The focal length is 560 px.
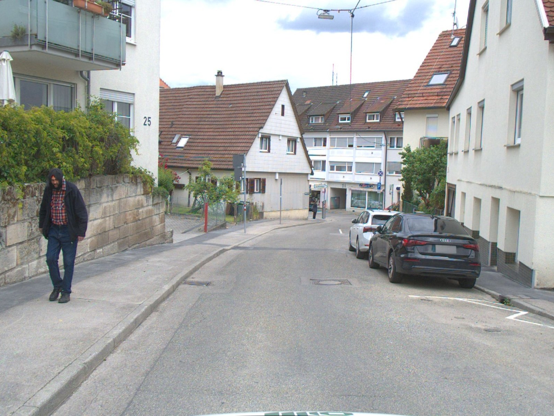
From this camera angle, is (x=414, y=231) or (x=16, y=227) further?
(x=414, y=231)

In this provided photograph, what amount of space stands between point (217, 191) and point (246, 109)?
30.3ft

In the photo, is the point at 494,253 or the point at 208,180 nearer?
the point at 494,253

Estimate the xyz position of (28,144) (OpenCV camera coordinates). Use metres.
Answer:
(-3.92, -0.95, 8.85)

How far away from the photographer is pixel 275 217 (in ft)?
142

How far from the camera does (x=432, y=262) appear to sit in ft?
35.8

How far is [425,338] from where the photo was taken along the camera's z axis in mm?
6708

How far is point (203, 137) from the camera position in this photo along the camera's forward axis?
43302 mm

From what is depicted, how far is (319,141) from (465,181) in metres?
51.1

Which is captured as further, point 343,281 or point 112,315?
point 343,281

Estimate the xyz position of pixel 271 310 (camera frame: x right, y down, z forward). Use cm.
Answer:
(-8, 144, 826)

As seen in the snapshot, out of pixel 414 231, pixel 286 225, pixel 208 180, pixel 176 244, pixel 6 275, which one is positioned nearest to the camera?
pixel 6 275

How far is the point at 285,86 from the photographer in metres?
42.5

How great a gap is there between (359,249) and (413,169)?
1550 centimetres

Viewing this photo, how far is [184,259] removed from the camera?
1392cm

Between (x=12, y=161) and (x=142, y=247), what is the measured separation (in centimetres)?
735

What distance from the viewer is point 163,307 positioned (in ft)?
27.3

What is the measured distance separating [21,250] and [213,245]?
35.9 feet

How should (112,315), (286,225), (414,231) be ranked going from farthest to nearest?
1. (286,225)
2. (414,231)
3. (112,315)

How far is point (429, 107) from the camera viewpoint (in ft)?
115

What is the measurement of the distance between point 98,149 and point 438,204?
18.7m

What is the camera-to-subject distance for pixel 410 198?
3627 cm

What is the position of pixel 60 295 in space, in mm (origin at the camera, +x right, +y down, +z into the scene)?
(-2897, 1110, 7495)
